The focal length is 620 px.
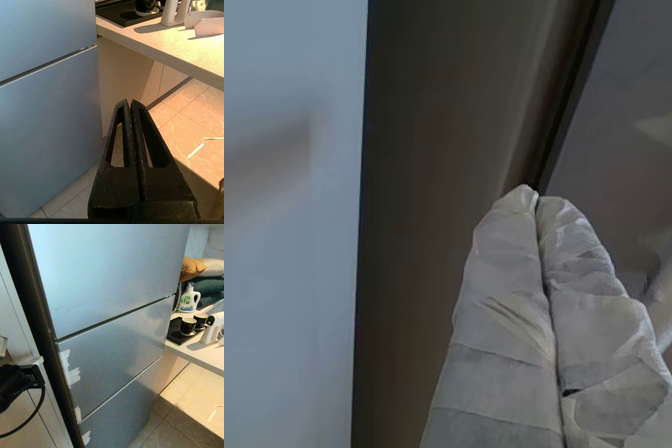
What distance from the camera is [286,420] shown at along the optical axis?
27.3cm

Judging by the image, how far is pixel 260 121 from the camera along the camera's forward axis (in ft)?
0.549

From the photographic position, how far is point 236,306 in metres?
0.198

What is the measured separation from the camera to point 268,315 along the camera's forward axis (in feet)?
0.716

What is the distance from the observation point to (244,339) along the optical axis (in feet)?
0.697

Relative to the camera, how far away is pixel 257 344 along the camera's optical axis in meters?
0.222

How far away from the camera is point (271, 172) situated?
0.597 ft

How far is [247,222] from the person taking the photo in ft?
0.599

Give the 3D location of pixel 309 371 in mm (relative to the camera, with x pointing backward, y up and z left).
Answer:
(-271, -64, 60)

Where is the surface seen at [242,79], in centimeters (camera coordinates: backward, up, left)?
(-15.5, 3.5, 5.0)

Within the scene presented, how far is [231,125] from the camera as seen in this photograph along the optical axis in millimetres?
159
